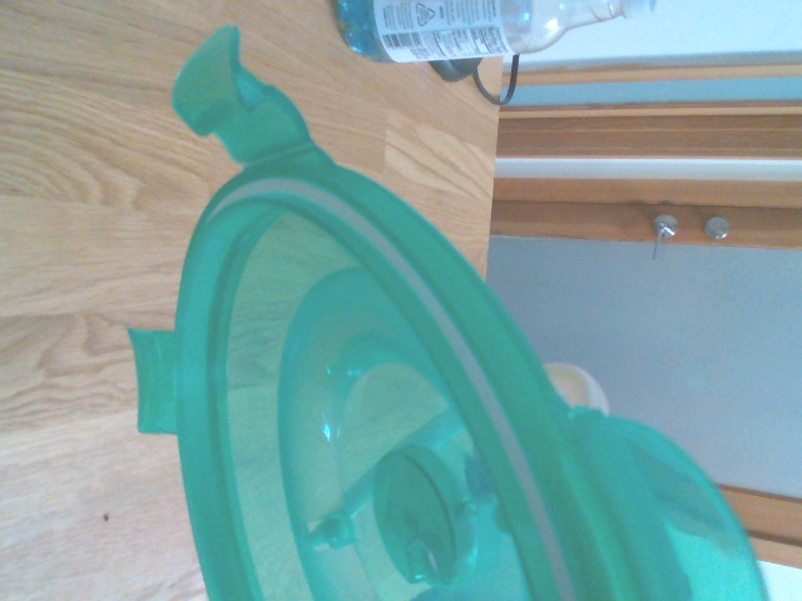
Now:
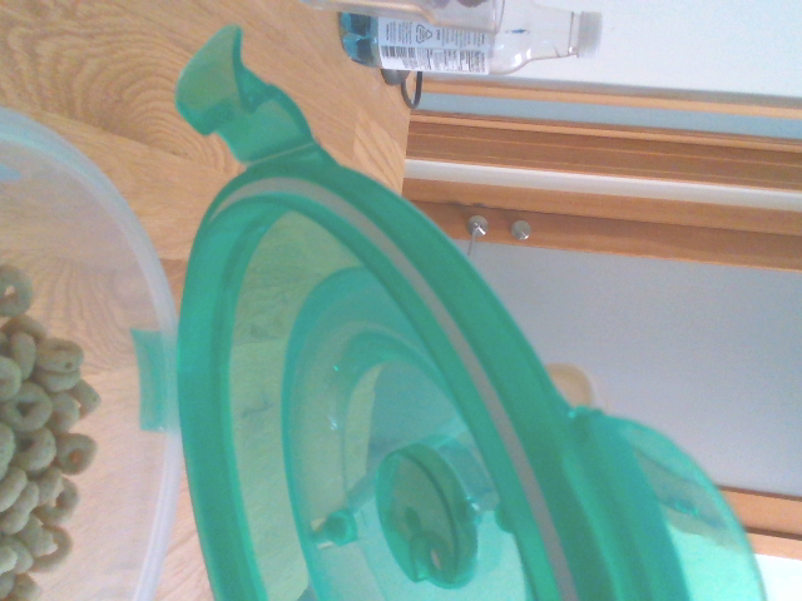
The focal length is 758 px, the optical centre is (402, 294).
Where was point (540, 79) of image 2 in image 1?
[711, 54]
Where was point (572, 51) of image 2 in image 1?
[615, 12]
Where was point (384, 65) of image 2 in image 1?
[395, 58]
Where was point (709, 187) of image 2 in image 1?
out of view
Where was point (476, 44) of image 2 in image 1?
[487, 18]
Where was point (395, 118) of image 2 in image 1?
[468, 118]
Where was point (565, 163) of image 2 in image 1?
[764, 148]
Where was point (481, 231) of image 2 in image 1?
[669, 231]
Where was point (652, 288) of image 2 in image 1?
out of view
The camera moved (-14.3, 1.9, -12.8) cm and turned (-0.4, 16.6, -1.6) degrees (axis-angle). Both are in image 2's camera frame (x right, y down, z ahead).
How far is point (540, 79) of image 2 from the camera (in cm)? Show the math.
Match in image 1: (711, 54)
Lens distortion: small
With the camera's turn undone = (711, 54) rotated by (0.4, -16.6, 1.6) degrees = (482, 71)
Shift in x = 482 − 540 = -58 px
Pixels from centre = 482 − 402 = 80 px
Depth = (focal length × move right − pixels from centre × move ahead) / shift = (758 × (-14.3) − 80 × (-12.8)) / (-58) = (-10839.4 − (-1024)) / (-58) = -9815.4 / (-58) = 169.2 cm
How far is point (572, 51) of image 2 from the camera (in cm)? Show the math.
Match in image 1: (615, 12)
Lens distortion: small
With the camera's turn undone = (615, 12) rotated by (0.4, -16.6, 1.6) degrees = (398, 20)
Shift in x = 398 − 572 = -174 px
Pixels from centre = 398 − 402 = -4 px
Depth = (focal length × move right − pixels from centre × move ahead) / shift = (758 × (-14.3) − (-4) × (-12.8)) / (-174) = (-10839.4 − 51.2) / (-174) = -10890.6 / (-174) = 62.6 cm
